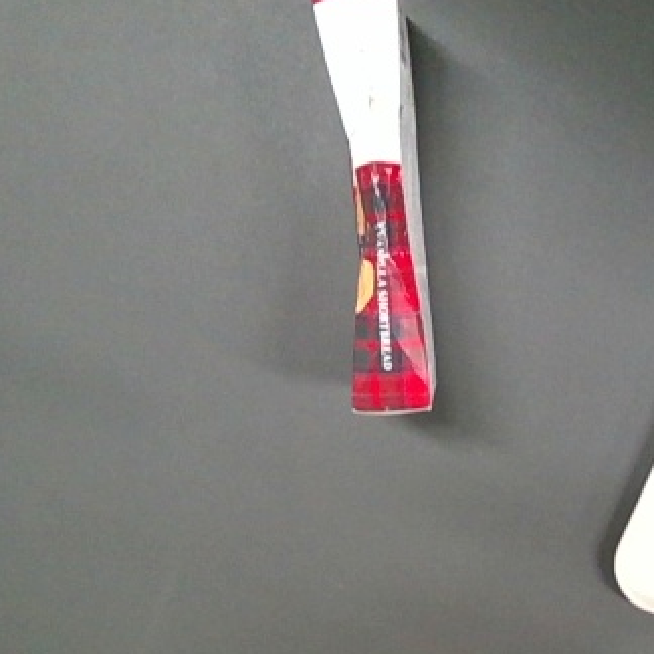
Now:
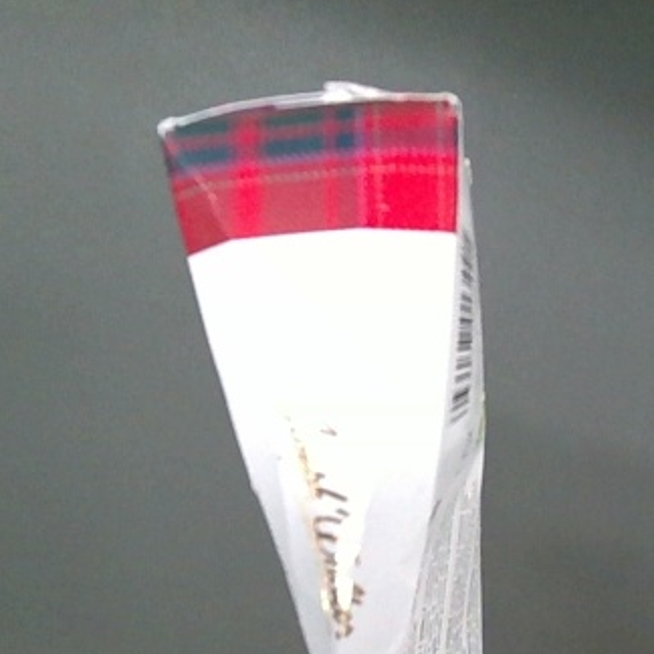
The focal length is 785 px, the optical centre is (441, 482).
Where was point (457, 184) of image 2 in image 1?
moved
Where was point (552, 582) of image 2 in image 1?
[412, 596]
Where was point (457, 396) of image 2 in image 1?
moved
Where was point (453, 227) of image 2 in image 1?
moved
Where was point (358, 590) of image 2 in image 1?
moved
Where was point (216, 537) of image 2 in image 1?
[49, 494]
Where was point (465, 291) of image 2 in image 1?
moved
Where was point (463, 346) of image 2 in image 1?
moved
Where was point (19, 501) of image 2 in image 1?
out of view
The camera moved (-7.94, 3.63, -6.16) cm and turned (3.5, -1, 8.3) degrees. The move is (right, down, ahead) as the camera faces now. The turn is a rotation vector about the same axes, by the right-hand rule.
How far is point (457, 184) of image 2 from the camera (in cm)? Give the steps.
In image 1: it moved, so can't triangulate
Estimated depth ≈ 11.0 cm
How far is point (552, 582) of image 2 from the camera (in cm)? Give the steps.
In image 1: (412, 596)
Lens distortion: small
Without the rotation = (412, 596) rotated by (-3.5, 1, -8.3) degrees = (446, 647)
Parallax in x = 446 - 552 = -106 px
Pixels from centre = 446 - 441 = 5 px
Depth = (focal length · move right - pixels from centre · move ahead) / parallax = (785 · (-7.94) - 5 · (-6.16)) / (-106) = (-6232.9 - (-30.8)) / (-106) = -6202.1 / (-106) = 58.5 cm
